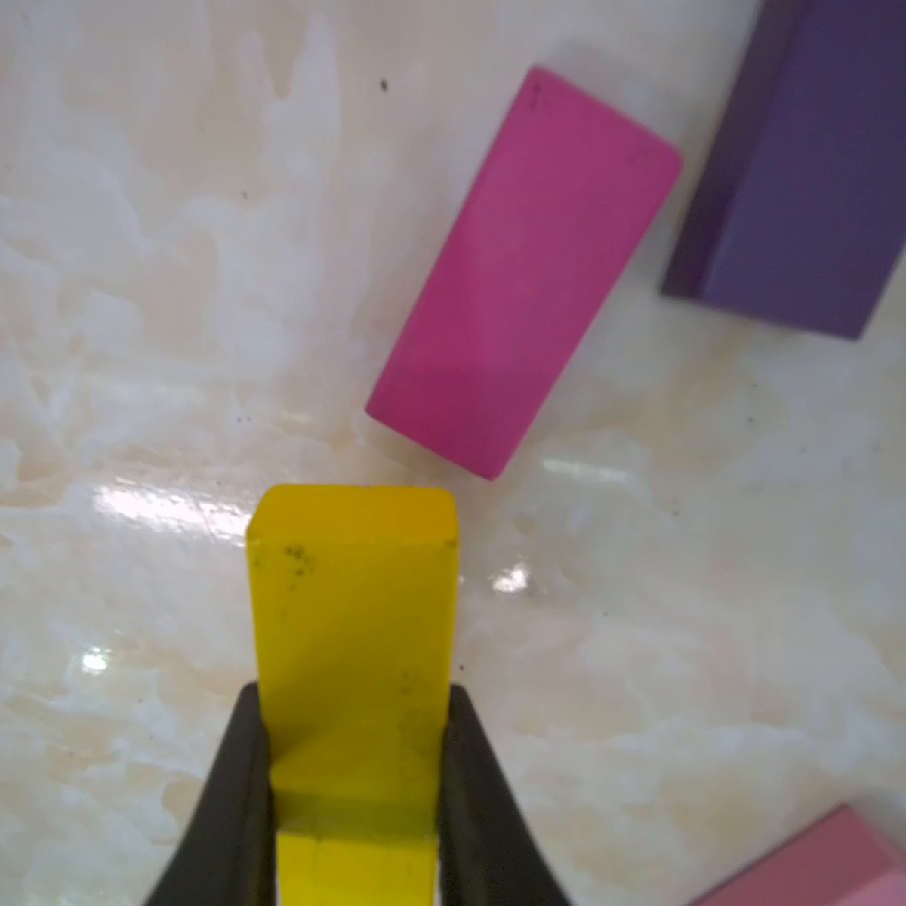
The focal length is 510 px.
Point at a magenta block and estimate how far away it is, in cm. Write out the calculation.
Position in the image: (521, 275)
Opposite edges: (448, 237), (594, 319)
Size in the image = sqrt((594 - 448)^2 + (319 - 237)^2) = 167 px
Real size ≈ 2.9 cm
Distance from the camera = focal length * real size / size in the image = 510 * 2.9 / 167 = 8.9 cm
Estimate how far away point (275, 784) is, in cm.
8.0
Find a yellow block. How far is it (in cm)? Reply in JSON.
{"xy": [352, 596], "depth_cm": 6.8}
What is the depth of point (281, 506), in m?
0.07
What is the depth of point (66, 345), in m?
0.11
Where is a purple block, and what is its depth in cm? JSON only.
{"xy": [831, 164], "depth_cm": 8.0}
